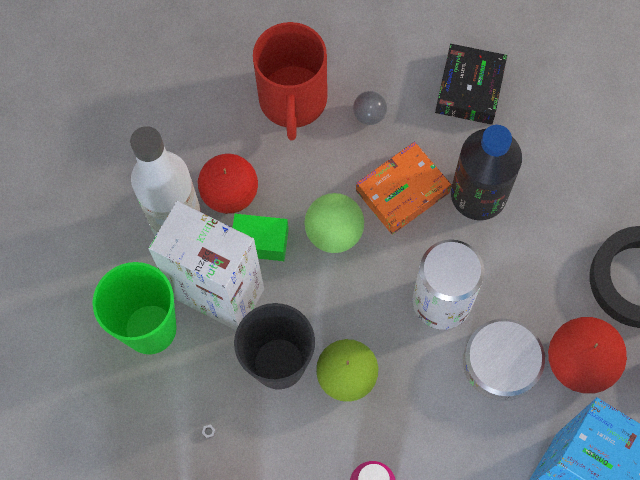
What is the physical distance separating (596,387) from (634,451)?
0.564ft

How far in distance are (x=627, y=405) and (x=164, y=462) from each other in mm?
502

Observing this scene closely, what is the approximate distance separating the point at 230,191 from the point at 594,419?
46.8 cm

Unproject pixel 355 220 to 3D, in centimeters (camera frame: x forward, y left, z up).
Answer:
(124.2, -3.9, 2.1)

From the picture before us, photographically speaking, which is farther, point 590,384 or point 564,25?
point 564,25

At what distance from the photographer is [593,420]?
1024 mm

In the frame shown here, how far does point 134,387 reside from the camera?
4.076 feet

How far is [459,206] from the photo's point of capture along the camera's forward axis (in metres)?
1.291

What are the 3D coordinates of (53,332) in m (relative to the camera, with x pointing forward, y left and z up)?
(1.264, 0.296, -0.103)

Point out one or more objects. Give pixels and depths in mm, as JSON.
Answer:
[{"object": "bottle", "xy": [159, 178], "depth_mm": 1134}, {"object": "cup", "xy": [275, 344], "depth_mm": 1252}]

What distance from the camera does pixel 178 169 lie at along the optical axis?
1.152m

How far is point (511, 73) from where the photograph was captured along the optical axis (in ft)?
4.465

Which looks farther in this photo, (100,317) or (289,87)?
(289,87)

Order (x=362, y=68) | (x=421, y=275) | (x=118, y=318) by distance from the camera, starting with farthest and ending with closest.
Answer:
(x=362, y=68) > (x=118, y=318) > (x=421, y=275)

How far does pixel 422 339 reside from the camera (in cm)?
125.6

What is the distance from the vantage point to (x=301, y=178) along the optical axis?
4.331ft

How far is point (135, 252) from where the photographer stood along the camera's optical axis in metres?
1.293

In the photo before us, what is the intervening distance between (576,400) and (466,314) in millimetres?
152
